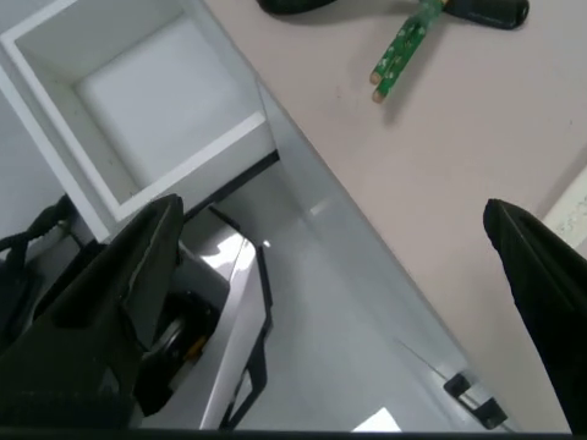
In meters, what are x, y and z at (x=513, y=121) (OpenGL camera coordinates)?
(0.150, 0.067, -0.268)

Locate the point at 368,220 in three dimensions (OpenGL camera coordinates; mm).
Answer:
(48, -1, -256)

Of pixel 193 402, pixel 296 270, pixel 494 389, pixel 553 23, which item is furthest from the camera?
pixel 296 270

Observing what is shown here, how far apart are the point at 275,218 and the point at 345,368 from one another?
411 millimetres

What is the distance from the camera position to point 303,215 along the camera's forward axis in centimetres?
102.5

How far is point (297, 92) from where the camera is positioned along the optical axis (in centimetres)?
26.7

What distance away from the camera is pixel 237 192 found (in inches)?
41.05

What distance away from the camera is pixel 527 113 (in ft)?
0.883

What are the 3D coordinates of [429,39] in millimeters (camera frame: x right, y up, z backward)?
(94, 125, -274)

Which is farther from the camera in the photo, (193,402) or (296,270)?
(296,270)

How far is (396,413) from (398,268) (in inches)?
33.66

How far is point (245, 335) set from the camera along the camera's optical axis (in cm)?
87.8

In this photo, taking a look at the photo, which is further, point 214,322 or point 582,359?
point 214,322

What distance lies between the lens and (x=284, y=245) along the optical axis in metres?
1.023

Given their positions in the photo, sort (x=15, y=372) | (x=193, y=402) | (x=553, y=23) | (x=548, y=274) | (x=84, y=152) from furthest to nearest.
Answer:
(x=193, y=402) > (x=84, y=152) > (x=553, y=23) > (x=548, y=274) > (x=15, y=372)

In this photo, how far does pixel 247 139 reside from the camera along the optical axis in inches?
22.53

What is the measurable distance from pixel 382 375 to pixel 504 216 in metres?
0.951

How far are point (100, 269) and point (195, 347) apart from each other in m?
0.887

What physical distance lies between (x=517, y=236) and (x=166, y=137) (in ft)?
2.165

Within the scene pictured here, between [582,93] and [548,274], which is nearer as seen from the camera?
[548,274]

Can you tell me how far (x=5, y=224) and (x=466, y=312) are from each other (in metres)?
1.248

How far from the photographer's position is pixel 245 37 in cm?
27.2

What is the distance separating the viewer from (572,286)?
3.60 inches
